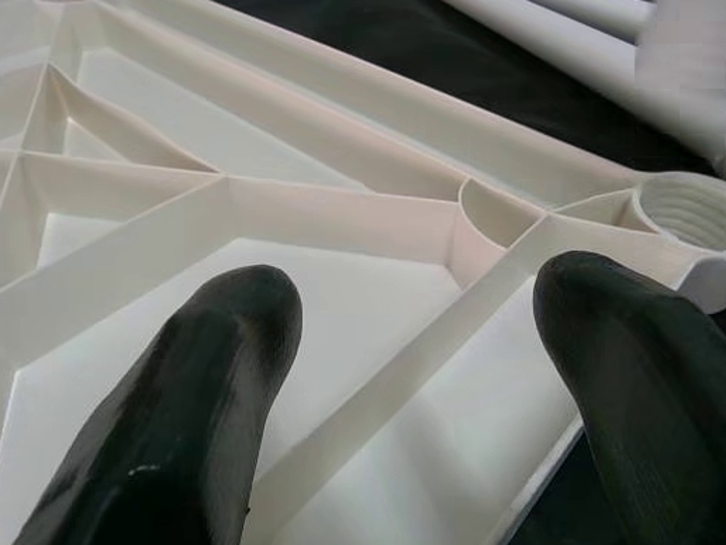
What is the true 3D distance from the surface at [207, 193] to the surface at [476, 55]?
0.273 m

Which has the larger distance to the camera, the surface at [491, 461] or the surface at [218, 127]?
The surface at [218, 127]

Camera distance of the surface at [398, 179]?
0.258 m

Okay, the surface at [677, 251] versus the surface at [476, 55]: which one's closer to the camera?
The surface at [677, 251]

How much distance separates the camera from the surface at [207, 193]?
0.223 m

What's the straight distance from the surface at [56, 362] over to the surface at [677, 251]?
0.208 m

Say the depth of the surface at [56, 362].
0.196 m

